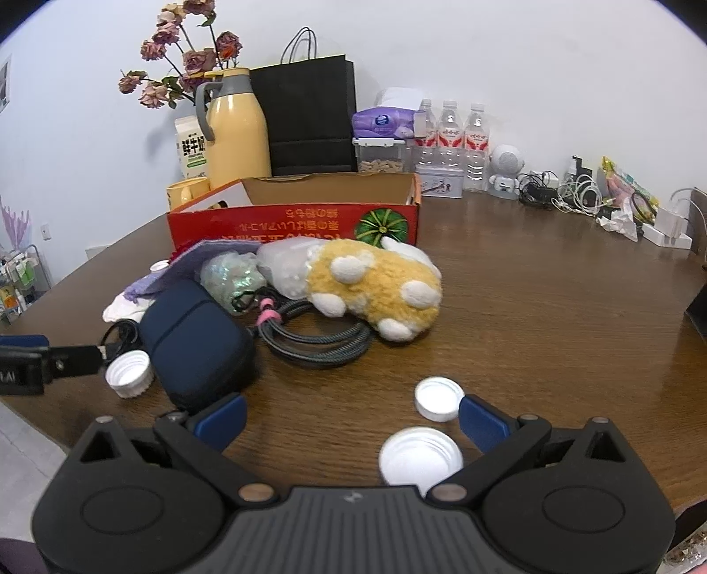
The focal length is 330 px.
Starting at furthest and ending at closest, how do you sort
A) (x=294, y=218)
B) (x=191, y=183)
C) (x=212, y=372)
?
(x=191, y=183)
(x=294, y=218)
(x=212, y=372)

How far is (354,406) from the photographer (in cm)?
20.3

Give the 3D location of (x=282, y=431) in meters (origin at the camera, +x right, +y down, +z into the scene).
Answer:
(-0.043, 0.068, 0.188)

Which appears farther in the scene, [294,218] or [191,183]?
[191,183]

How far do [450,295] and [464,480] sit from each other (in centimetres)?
26.7

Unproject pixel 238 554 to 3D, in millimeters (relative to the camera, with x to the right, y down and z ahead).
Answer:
(-18, 36, 39)

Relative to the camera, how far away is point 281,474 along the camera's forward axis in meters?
0.163

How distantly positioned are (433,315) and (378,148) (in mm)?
536

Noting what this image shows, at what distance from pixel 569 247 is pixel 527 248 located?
0.308 feet

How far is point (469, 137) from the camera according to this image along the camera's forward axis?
64.9 cm

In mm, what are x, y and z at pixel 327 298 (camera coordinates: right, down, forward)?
(-19, -14, 229)

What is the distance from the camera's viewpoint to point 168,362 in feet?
0.663

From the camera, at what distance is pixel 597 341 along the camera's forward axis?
0.792ft

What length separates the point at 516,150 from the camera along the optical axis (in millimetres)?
638

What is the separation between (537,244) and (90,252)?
161.0 cm

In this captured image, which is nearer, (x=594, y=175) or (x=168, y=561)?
(x=168, y=561)

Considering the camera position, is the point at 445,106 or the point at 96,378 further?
the point at 445,106

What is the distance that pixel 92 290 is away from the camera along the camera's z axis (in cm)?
36.9

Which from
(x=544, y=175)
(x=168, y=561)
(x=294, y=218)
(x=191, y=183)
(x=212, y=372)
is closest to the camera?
(x=168, y=561)

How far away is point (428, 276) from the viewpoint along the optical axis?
0.230 m

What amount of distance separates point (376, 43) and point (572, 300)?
2.415 ft

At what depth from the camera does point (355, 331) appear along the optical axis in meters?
0.245

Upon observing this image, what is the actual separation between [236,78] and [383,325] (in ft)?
2.032
